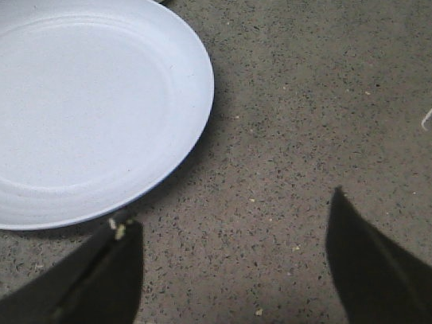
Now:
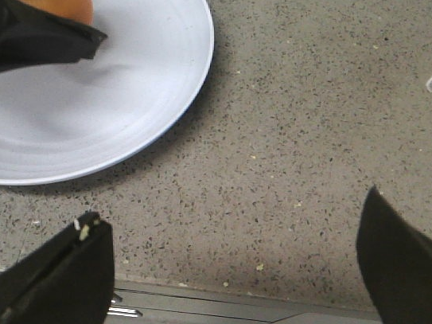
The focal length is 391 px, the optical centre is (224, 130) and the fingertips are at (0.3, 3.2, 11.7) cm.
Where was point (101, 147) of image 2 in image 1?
[105, 191]
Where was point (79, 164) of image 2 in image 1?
[83, 208]
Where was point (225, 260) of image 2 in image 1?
[225, 305]
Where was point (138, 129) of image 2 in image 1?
[141, 173]
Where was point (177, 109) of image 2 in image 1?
[178, 153]
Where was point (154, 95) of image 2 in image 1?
[157, 139]
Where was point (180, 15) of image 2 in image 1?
[182, 63]
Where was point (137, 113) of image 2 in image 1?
[140, 157]
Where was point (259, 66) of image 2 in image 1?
[257, 111]
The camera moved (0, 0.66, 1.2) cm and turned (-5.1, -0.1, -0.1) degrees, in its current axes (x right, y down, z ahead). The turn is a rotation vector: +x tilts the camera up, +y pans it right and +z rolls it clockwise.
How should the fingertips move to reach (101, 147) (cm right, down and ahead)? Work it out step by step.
In image 1: (105, 191)
Lens distortion: small
With the camera's turn undone = (105, 191) rotated by (5.1, 0.1, 0.1) degrees = (107, 156)
Shift in y = 156 − 147 = 9 px, too small to triangulate
Depth by eye ≈ 25.9 cm
Right of the camera = (x − centre x) × depth / focal length = (101 − 224) × 25.9 / 391 = -8.1 cm
Down from the camera = (y − centre y) × depth / focal length = (147 − 130) × 25.9 / 391 = 1.1 cm
Offset = (right, down, depth) − fingertips = (-8.1, 1.1, 25.9) − (0.3, 3.2, 11.7) = (-8.4, -2.1, 14.2) cm
Between the fingers? no
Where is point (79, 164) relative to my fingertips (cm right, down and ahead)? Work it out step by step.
In image 1: (83, 208)
Lens distortion: small
With the camera's turn undone = (83, 208) rotated by (5.1, 0.1, 0.1) degrees = (86, 172)
Shift in y = 172 − 164 = 8 px, too small to triangulate
Depth by eye ≈ 24.4 cm
Right of the camera = (x − centre x) × depth / focal length = (79 − 224) × 24.4 / 391 = -9.0 cm
Down from the camera = (y − centre y) × depth / focal length = (164 − 130) × 24.4 / 391 = 2.1 cm
Offset = (right, down, depth) − fingertips = (-9.0, 2.1, 24.4) − (0.3, 3.2, 11.7) = (-9.3, -1.1, 12.7) cm
Between the fingers? no
